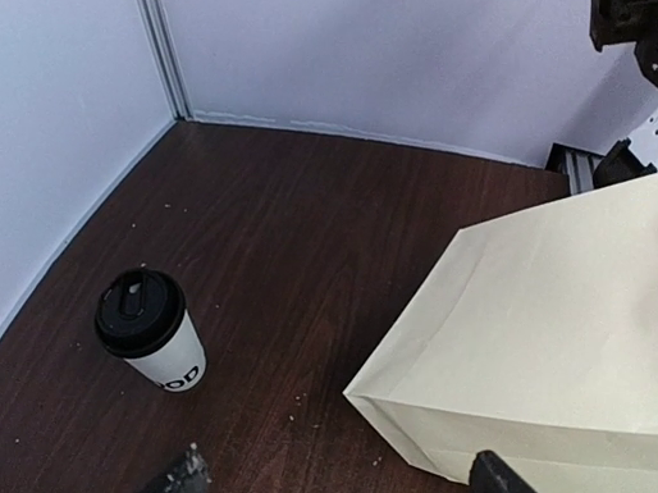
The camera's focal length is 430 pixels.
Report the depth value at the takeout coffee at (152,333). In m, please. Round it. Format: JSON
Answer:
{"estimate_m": 0.33}
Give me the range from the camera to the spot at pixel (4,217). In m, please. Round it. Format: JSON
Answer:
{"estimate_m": 0.49}
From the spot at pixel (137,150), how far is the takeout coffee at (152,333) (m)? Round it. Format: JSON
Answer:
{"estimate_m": 0.52}
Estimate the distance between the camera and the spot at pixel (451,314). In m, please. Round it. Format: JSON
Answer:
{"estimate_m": 0.30}
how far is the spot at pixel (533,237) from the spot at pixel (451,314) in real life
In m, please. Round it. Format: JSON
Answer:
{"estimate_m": 0.09}
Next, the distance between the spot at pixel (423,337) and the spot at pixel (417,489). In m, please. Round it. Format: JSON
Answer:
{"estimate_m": 0.15}
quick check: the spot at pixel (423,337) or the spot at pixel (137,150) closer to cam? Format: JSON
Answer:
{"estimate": "spot at pixel (423,337)"}
